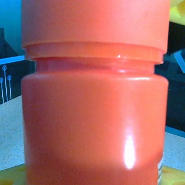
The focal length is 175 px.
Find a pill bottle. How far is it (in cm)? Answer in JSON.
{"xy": [93, 135], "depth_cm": 4.7}
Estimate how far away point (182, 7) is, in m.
0.065
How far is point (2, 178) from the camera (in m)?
0.067
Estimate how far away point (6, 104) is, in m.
0.620
